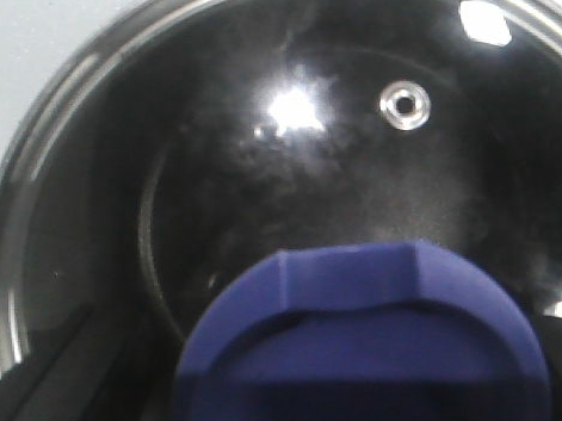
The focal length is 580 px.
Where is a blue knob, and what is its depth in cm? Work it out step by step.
Pixel: (359, 392)
Edge pixels: (174, 386), (549, 386)
Span in pixels = 549 - 174 = 375 px
Physical span ≈ 5.3 cm
Distance from the camera = focal length × physical span / span in pixels = 580 × 5.3 / 375 = 8.2 cm
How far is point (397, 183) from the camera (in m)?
0.231
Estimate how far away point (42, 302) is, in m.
0.153
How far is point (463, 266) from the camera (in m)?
0.090
